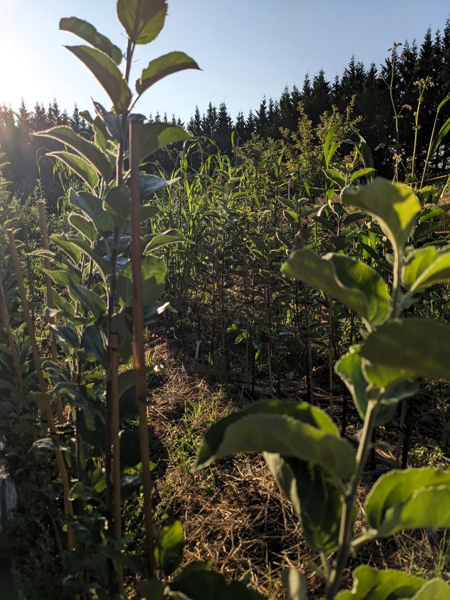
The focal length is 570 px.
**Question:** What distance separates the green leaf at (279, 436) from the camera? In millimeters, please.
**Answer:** 331 millimeters

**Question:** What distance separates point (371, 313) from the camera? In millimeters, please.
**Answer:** 376 millimeters

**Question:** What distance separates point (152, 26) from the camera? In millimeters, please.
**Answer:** 465 millimeters

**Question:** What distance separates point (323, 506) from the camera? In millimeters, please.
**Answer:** 399 millimeters

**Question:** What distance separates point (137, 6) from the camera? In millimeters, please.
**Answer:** 448 millimeters

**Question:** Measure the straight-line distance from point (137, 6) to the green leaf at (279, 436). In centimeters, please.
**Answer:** 34.4 centimeters

